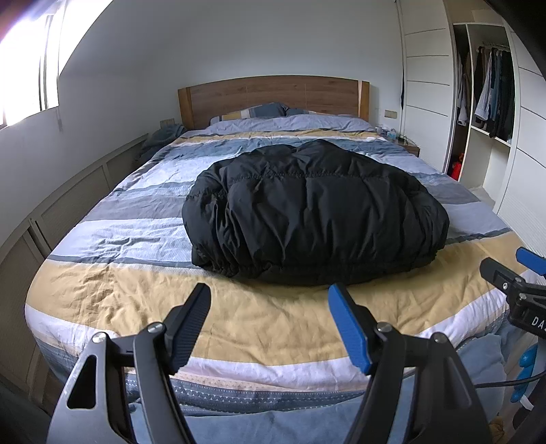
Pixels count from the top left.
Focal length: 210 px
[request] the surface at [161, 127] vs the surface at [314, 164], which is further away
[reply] The surface at [161, 127].
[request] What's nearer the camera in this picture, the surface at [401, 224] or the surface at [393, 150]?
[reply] The surface at [401, 224].
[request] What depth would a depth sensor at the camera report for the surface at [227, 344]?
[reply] Approximately 26.9 cm.
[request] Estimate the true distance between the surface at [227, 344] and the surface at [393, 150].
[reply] Approximately 133.0 cm.
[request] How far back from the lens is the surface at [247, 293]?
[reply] Approximately 34.2 cm.
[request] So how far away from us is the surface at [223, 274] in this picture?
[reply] Approximately 35.1 cm.
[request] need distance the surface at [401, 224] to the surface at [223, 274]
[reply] Approximately 32.1 cm.
